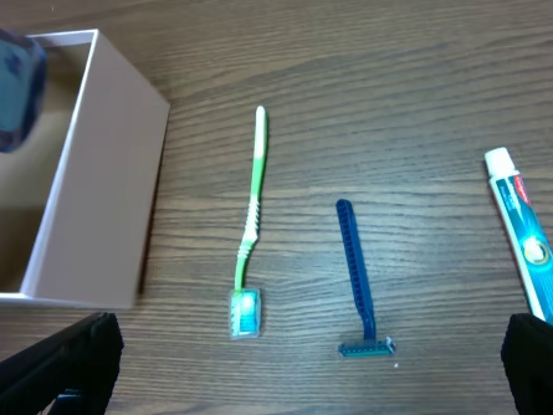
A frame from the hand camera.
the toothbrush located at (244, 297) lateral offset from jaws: 4.8 cm left
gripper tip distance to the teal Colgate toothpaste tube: 23.5 cm
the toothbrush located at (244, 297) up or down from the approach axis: down
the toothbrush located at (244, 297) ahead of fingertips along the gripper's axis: 17.0 cm
